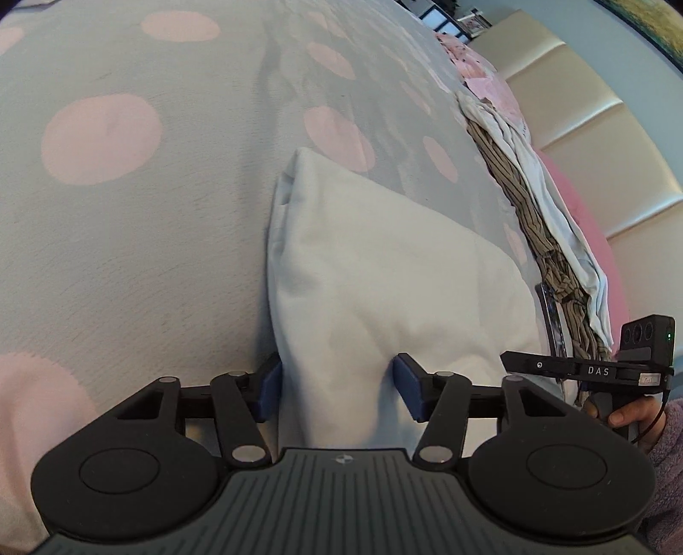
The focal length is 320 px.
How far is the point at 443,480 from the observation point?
0.051 m

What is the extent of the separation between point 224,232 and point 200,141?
0.062 metres

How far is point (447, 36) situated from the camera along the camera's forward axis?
1.122 meters

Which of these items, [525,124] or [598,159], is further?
[525,124]

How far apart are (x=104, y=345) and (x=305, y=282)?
0.291ft

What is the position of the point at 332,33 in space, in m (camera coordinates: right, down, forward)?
(-0.017, -0.360, 0.351)

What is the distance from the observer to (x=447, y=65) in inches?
33.19

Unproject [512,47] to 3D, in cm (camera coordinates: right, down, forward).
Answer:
(88.2, -124.0, 113.7)

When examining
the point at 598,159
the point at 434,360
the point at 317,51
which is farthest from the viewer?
the point at 598,159

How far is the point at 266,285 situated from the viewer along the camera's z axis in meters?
0.155

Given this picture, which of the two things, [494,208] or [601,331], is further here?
[601,331]

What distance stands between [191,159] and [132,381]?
118 millimetres

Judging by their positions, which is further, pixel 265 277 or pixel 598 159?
pixel 598 159

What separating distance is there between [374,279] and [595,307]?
600 mm

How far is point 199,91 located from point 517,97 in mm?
1535

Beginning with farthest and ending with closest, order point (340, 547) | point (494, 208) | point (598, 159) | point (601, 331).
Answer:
point (598, 159) > point (601, 331) > point (494, 208) > point (340, 547)

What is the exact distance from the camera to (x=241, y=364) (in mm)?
133

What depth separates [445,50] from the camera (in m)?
1.046

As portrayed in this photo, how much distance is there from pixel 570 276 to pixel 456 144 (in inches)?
13.05

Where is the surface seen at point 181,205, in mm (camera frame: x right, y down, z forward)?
(-80, -39, 140)

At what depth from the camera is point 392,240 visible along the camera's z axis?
18.1cm

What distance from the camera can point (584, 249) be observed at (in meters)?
0.501

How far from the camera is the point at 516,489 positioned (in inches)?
1.73
